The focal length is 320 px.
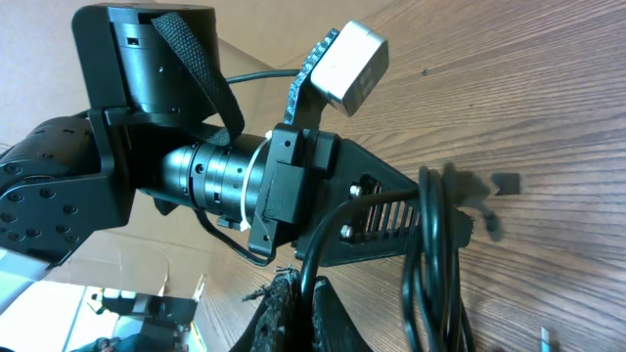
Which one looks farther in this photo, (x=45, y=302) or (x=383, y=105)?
(x=45, y=302)

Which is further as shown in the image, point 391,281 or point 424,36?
point 424,36

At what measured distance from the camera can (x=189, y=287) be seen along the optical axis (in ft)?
3.20

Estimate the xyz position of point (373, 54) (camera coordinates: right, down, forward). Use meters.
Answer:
(0.034, -0.066, 0.173)

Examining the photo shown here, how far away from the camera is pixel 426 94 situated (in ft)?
1.42

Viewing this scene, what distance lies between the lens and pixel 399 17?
54.0 centimetres

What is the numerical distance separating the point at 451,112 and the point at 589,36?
5.50 inches

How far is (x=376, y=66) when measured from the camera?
7.27 inches

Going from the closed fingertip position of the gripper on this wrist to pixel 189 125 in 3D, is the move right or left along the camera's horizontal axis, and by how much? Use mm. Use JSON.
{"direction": "left", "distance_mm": 69}

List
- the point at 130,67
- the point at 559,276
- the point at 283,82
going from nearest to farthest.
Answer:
the point at 130,67 < the point at 559,276 < the point at 283,82

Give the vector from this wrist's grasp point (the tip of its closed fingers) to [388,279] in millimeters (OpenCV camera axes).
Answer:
(97, 95, 297)

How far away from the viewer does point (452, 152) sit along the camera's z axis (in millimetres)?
371

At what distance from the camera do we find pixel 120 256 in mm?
867

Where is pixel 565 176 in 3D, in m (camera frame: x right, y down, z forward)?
(0.219, 0.002, 0.270)

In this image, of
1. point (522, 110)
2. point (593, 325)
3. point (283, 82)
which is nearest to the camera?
point (593, 325)

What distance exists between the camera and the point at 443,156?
14.95 inches

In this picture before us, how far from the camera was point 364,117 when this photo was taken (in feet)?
1.76

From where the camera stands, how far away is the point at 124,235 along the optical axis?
868mm

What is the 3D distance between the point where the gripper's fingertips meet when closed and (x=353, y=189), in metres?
0.08

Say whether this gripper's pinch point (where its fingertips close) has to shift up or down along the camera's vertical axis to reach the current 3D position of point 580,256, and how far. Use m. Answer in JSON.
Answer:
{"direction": "down", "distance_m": 0.030}

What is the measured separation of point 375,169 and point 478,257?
21.6cm

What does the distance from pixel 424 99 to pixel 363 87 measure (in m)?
0.28

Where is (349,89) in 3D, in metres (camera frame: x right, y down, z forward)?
(0.022, -0.047, 0.177)

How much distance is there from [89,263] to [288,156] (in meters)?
0.91

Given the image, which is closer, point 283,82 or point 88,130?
point 88,130

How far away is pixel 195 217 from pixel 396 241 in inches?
35.63

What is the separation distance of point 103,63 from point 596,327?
359 mm
